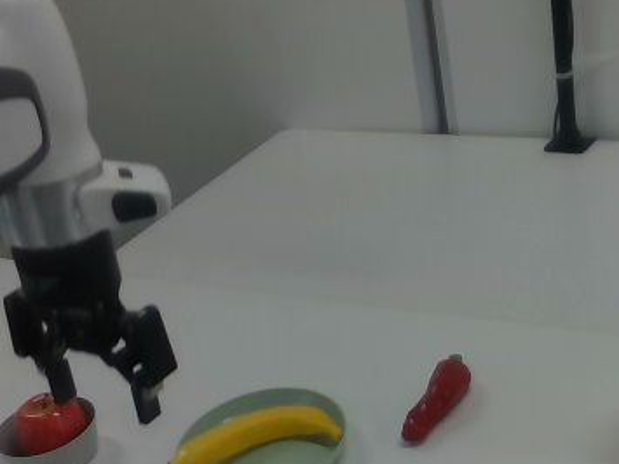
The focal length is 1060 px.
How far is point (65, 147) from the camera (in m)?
0.762
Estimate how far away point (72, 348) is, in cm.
87.0
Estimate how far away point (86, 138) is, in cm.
78.2
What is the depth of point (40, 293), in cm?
81.2
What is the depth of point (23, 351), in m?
0.898
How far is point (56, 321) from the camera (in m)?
0.851
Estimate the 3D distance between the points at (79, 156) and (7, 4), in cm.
11.4
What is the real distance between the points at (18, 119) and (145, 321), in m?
0.191
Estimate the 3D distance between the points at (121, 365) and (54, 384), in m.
0.093
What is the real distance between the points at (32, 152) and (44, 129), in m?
0.021
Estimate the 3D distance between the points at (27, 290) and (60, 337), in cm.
5.7
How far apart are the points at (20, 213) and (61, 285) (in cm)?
6.4
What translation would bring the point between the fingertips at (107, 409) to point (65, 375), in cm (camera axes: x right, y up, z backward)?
-3.9, 2.8, -0.9
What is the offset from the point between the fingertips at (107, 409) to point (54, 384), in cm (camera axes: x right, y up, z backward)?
-4.5, 2.1, 0.1
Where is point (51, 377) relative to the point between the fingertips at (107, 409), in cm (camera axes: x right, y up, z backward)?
-4.6, 2.7, 0.5
